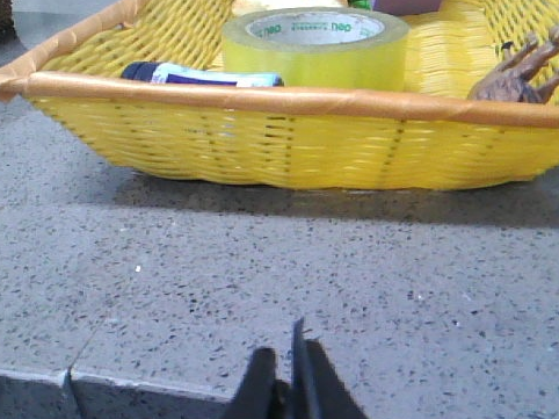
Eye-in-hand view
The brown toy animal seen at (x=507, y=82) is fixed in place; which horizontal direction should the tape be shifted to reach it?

Right.

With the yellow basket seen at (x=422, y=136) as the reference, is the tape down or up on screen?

Up.

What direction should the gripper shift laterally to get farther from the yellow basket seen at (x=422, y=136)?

Left.

